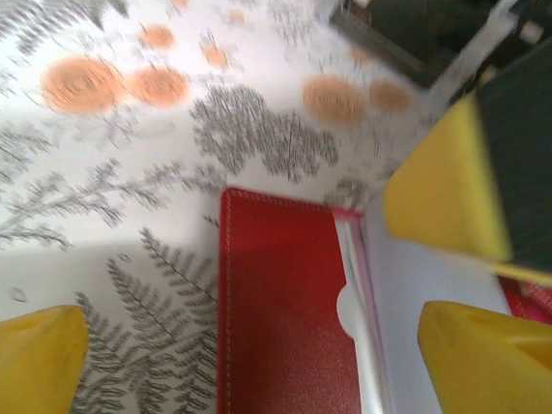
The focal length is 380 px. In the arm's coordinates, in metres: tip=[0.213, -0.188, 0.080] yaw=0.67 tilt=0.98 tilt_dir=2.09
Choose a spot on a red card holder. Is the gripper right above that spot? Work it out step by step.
Red card holder: at (286, 360)
Where the gripper would land: (219, 346)
Gap right in the picture ~ 0.027 m
Gap up in the picture ~ -0.005 m
Picture right, in the arm's axes = (cos(yaw), sin(yaw)) = (cos(0.67), sin(0.67)) = (0.784, 0.621)
Picture up, in the arm's axes = (-sin(yaw), cos(yaw)) = (-0.621, 0.784)
Move = gap right * picture right + gap up * picture up = 0.027 * (0.784, 0.621) + (-0.005) * (-0.621, 0.784) = (0.024, 0.013) m
Target = tip + move = (0.213, -0.188) + (0.024, 0.013) = (0.237, -0.175) m
Distance to move = sqrt(0.024**2 + 0.013**2) = 0.027 m
Lined up (within 0.02 m)? 0.027 >= 0.02, so no
